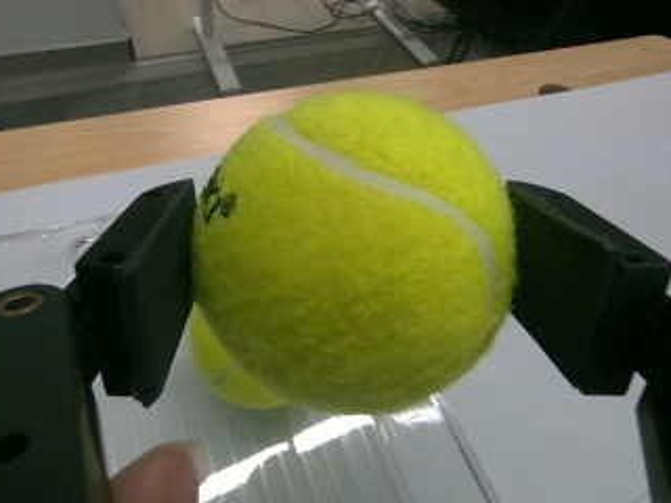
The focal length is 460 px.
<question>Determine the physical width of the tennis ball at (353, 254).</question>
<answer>6.6 cm</answer>
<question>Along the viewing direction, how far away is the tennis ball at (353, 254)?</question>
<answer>8.0 cm</answer>
